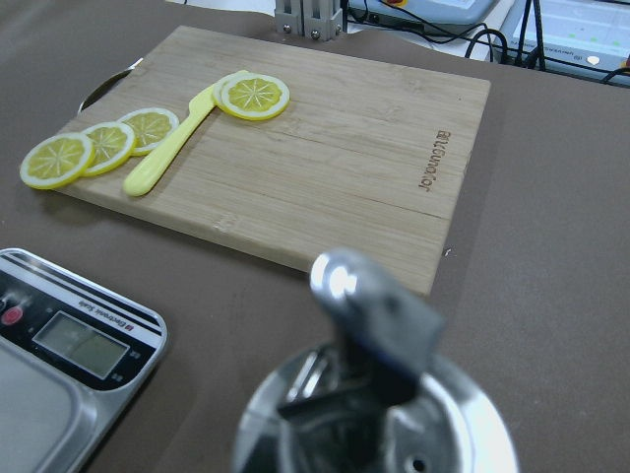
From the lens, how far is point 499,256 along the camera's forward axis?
1.006 feet

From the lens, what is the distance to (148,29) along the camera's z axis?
525 millimetres

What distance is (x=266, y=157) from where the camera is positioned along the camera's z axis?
13.93 inches

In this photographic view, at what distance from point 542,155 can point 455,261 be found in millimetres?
136

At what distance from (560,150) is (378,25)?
1.418 ft

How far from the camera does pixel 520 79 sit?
43.2 centimetres

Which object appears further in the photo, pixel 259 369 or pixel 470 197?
pixel 470 197

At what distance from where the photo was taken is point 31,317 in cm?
26.6

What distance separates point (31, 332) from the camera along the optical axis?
26.0cm

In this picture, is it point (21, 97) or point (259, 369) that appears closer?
point (259, 369)

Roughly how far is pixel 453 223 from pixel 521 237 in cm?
4.6

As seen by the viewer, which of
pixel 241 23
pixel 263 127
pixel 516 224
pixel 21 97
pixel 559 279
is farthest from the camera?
pixel 241 23

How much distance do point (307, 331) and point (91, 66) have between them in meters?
0.39

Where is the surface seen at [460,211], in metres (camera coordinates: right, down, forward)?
(0.105, -0.017, 0.333)

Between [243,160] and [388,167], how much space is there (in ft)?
0.36

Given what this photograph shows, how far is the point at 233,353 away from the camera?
0.27 m

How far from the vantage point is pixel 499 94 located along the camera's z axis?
0.42m

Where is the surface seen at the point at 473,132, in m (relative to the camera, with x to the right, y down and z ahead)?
(0.125, -0.081, 0.362)

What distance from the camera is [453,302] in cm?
28.6

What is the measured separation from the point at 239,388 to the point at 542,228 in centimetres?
23.2

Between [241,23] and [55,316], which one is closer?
[55,316]

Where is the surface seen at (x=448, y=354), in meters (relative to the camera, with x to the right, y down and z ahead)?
(0.077, 0.069, 0.265)

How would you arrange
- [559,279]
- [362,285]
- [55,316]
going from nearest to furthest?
[362,285] < [55,316] < [559,279]
